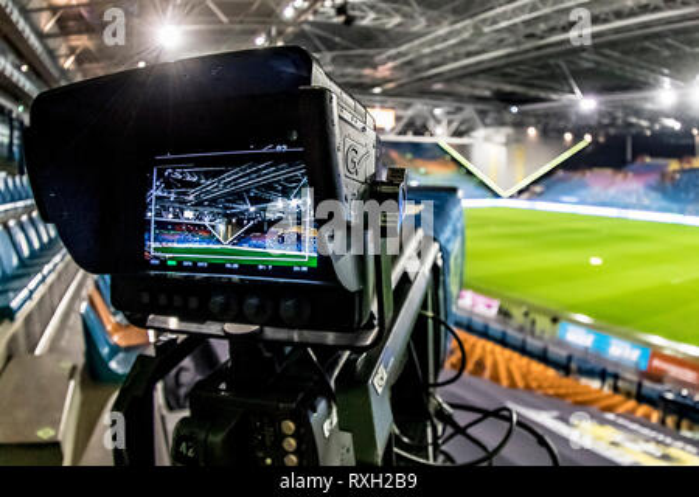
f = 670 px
How far away does the television camera near column 253, row 255 sit from the point where this was shot, in inches?

Around 21.8 in

I need the width of the television camera near column 253, row 255. [inches]

Around 12.3 in

For my lab report, what is the width of the camera viewfinder monitor near column 210, row 190, in inches?

Around 11.8 in

